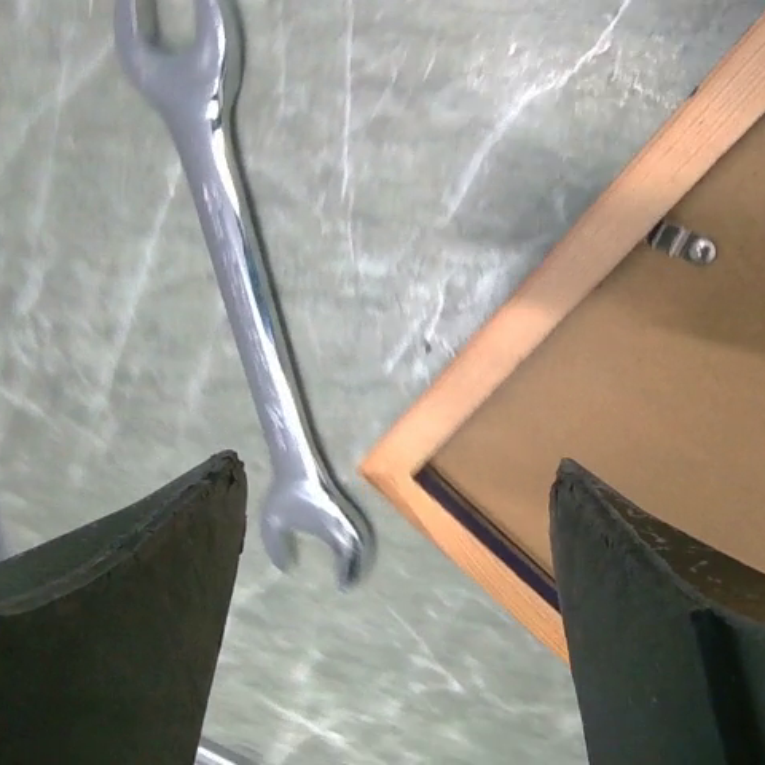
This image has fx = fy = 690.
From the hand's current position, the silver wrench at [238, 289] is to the left.
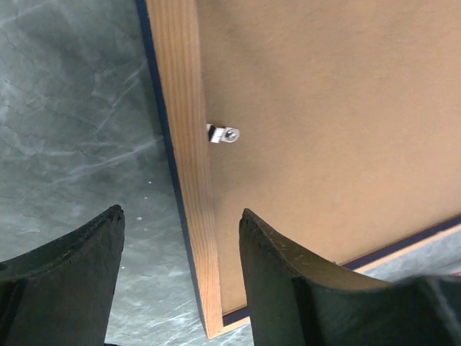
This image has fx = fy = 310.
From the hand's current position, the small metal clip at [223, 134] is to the right.
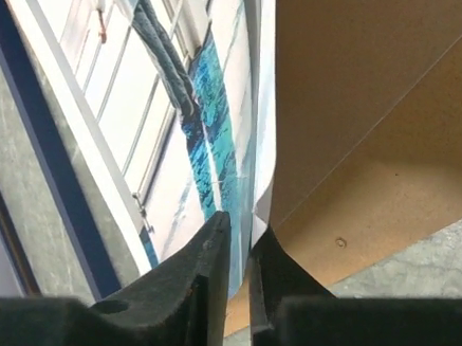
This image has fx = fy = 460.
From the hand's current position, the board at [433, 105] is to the right.
